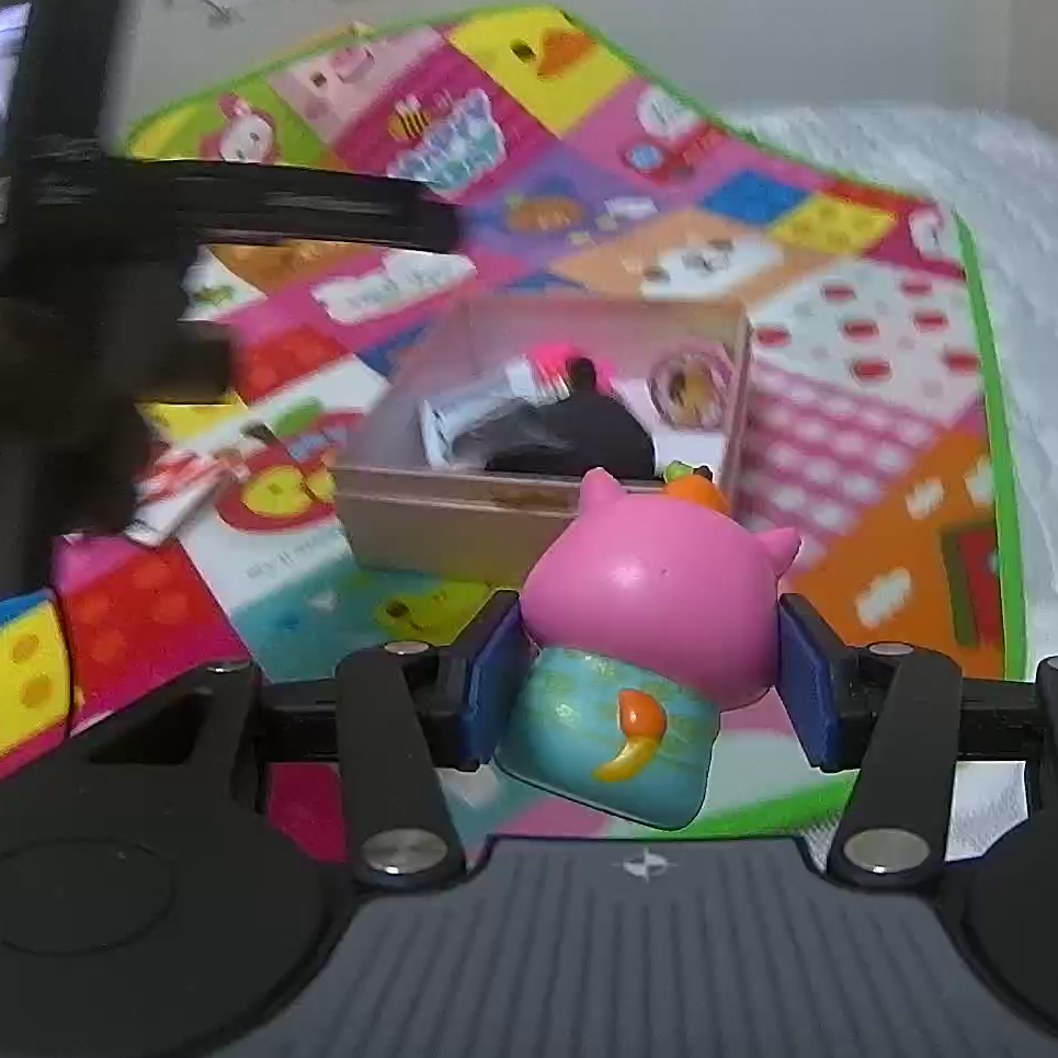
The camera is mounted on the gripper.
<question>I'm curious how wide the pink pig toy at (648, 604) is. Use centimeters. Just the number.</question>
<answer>4.1</answer>
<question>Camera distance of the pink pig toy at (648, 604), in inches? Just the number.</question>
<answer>4.8</answer>
